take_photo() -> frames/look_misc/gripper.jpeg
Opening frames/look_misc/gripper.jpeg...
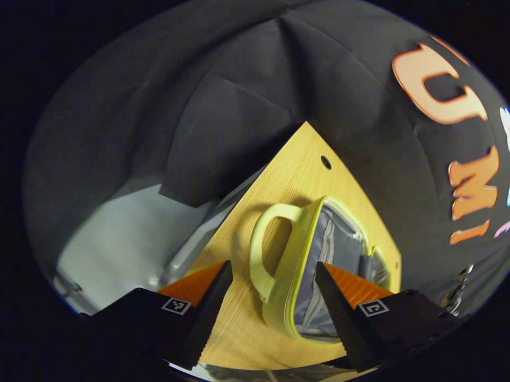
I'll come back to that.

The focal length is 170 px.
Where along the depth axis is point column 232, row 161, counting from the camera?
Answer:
about 72.7 centimetres
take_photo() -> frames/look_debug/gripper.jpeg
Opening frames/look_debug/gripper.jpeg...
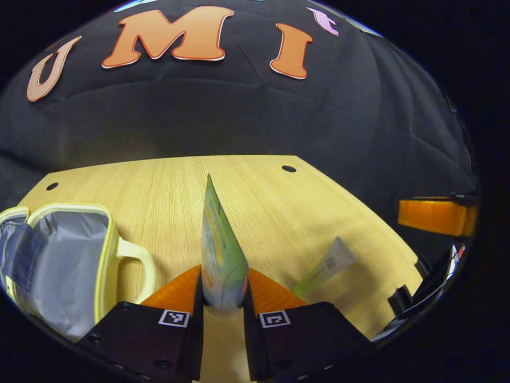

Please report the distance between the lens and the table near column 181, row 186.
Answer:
about 40.0 centimetres
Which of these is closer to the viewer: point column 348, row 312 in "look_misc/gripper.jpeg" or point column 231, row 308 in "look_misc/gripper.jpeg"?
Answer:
point column 348, row 312 in "look_misc/gripper.jpeg"
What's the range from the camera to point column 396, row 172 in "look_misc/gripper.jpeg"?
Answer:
about 48.9 centimetres
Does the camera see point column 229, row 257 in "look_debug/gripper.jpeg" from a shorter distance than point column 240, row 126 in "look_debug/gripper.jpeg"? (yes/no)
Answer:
yes
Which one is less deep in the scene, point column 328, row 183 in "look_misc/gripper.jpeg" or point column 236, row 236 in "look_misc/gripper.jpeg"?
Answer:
point column 236, row 236 in "look_misc/gripper.jpeg"
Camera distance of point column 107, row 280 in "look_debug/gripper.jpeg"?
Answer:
about 10.7 centimetres
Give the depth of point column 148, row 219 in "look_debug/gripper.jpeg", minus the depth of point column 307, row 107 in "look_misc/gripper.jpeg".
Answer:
-22.4 centimetres
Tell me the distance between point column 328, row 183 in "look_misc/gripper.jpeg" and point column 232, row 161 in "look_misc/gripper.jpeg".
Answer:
about 42.8 centimetres
